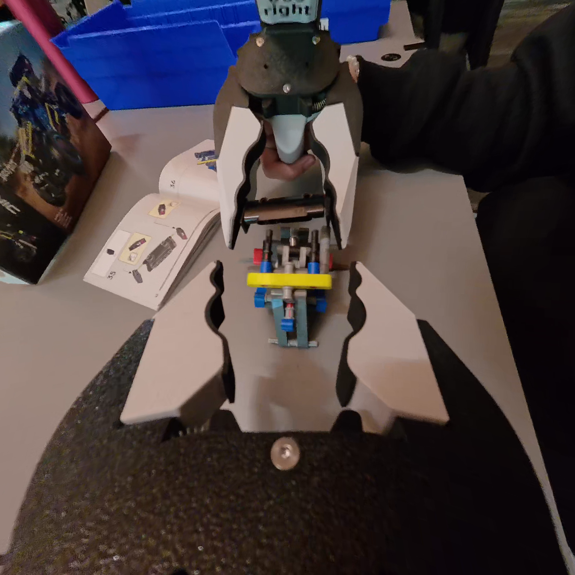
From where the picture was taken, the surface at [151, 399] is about 64 mm away.
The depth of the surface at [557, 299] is 173 mm.
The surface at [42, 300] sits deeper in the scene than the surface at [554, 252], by 58 mm.
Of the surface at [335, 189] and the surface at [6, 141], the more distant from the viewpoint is the surface at [6, 141].
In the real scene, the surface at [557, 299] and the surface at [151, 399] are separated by 255 mm, point to point.
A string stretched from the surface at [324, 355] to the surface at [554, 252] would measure 199 mm.
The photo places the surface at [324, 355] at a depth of 188 mm.
